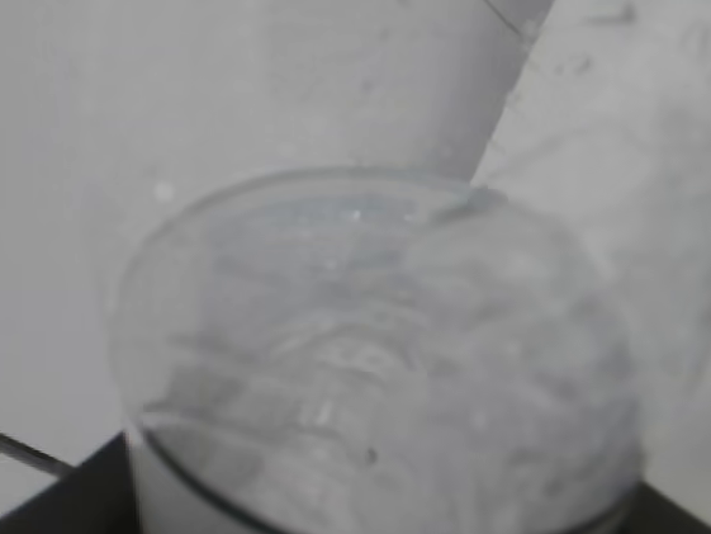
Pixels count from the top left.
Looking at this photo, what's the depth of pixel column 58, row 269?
Approx. 270 mm

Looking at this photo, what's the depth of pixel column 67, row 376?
Approx. 268 mm

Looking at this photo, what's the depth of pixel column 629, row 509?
Approx. 80 mm

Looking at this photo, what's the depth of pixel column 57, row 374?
Approx. 266 mm

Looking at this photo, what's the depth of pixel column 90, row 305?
Approx. 275 mm

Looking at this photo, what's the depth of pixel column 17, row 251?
Approx. 261 mm

